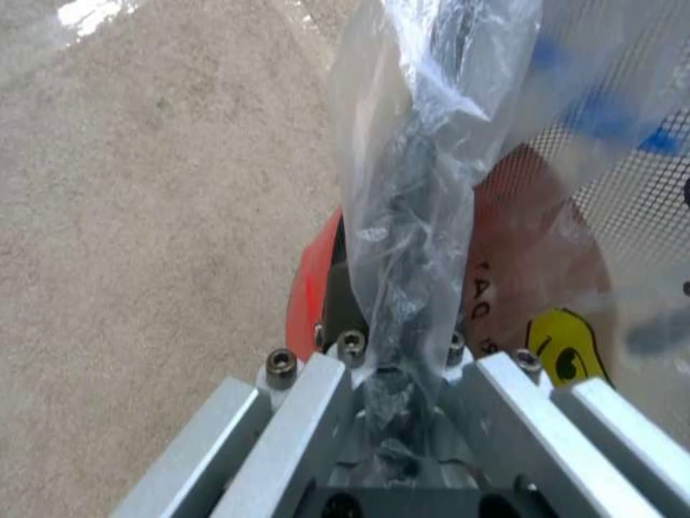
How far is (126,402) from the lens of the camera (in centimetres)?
39.5

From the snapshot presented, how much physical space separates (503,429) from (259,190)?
44.5 cm

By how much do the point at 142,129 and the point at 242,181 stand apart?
0.136 meters

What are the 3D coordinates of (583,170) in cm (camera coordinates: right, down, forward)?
(12.5, -3.5, 18.3)

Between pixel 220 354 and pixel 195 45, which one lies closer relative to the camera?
pixel 220 354

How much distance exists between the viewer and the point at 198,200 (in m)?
0.460

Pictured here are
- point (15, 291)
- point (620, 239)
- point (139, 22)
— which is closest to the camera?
point (620, 239)

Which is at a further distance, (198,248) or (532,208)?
(198,248)

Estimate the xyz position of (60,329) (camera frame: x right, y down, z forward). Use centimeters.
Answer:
(-31.9, 5.9, 39.0)

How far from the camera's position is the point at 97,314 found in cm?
40.3

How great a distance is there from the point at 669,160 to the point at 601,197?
2.9cm

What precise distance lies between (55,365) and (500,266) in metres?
0.454

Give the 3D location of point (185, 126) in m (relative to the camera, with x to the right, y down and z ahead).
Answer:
(-0.215, -0.135, 0.474)

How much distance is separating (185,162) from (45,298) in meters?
0.194

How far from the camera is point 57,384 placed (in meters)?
0.380

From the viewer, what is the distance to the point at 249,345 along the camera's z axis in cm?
44.4

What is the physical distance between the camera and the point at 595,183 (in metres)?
0.185

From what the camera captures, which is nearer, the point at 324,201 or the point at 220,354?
the point at 220,354

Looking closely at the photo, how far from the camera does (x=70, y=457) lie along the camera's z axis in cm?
37.1

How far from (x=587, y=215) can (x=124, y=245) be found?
1.524 feet

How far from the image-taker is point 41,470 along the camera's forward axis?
0.362m

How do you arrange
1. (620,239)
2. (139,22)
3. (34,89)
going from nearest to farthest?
(620,239)
(34,89)
(139,22)

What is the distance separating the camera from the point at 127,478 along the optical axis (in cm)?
38.1
